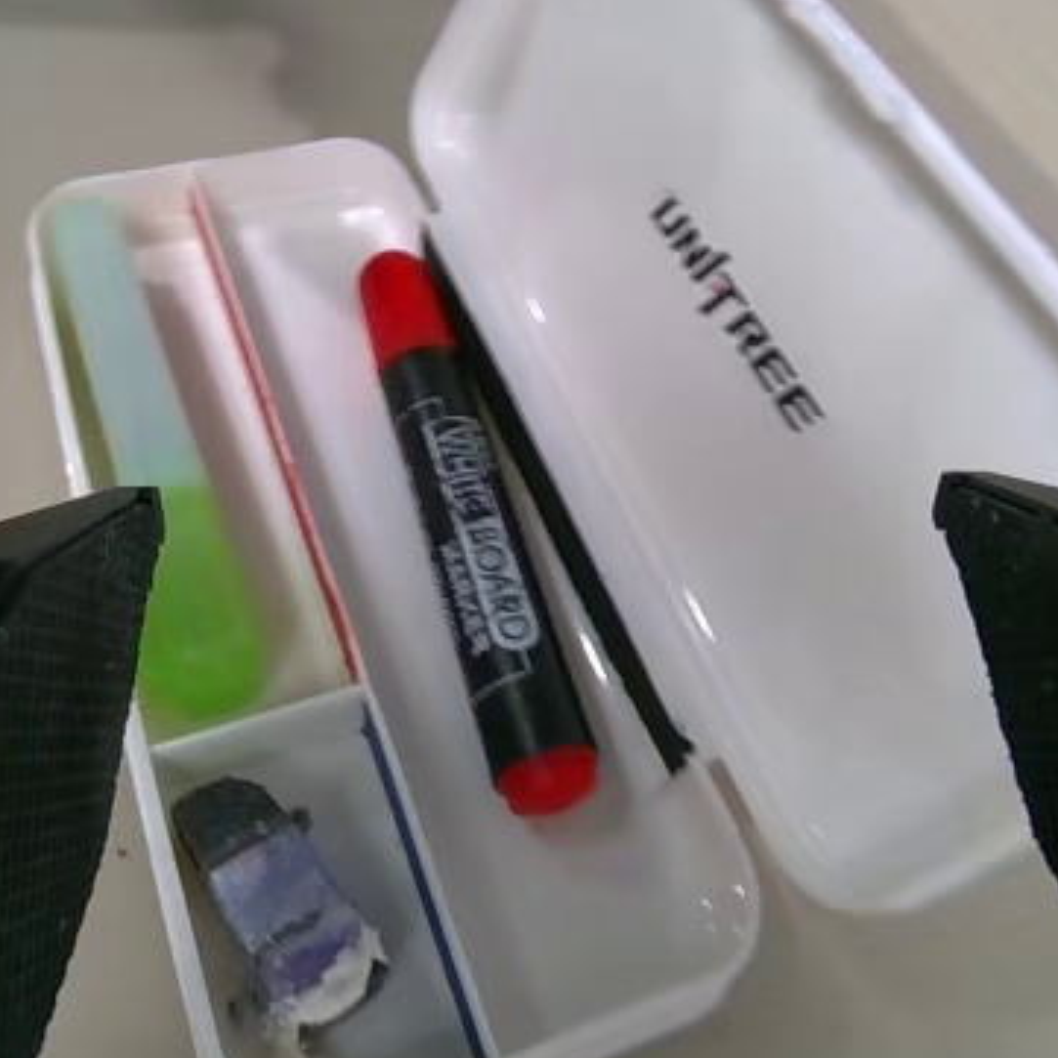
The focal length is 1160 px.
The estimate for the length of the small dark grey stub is 3.9 centimeters.
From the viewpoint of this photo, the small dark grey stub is 17.3 centimeters away.
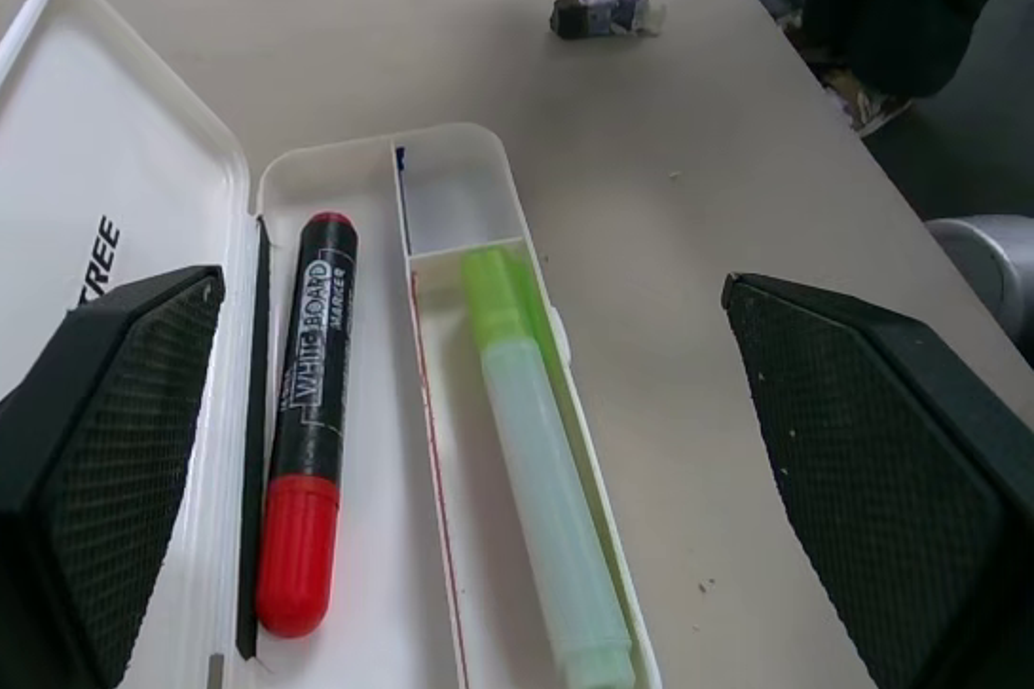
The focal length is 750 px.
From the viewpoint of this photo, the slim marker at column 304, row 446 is 18.6 centimeters away.
